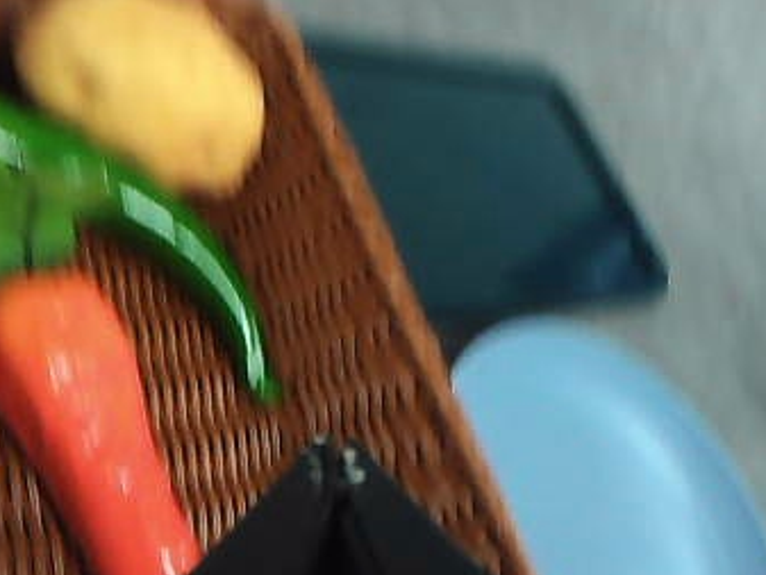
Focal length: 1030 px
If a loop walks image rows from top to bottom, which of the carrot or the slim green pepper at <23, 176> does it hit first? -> The slim green pepper.
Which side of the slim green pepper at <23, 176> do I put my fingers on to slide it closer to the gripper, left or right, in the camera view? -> Left.
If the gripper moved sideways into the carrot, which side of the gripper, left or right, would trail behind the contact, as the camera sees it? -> Right.
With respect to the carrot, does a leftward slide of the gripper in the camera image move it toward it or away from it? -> Toward it.
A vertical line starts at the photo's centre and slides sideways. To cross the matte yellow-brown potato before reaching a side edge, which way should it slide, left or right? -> Left.
